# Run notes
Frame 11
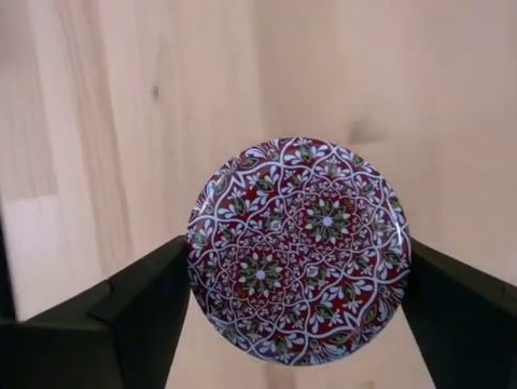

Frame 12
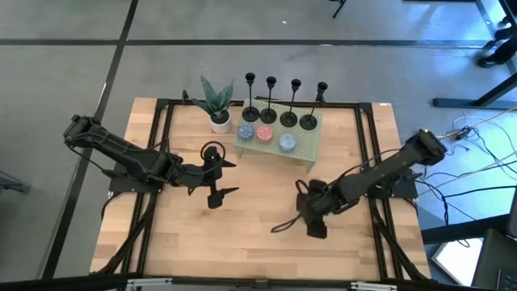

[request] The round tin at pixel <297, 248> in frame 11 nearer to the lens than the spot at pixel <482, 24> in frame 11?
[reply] Yes.
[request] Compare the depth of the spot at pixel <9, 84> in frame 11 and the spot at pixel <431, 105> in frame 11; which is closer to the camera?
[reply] spot at pixel <431, 105> in frame 11
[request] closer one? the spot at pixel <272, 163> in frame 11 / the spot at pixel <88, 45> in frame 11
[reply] spot at pixel <272, 163> in frame 11
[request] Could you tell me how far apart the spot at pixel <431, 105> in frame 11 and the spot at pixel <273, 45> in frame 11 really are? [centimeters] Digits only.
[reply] 9
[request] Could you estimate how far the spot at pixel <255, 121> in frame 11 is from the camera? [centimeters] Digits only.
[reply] 20
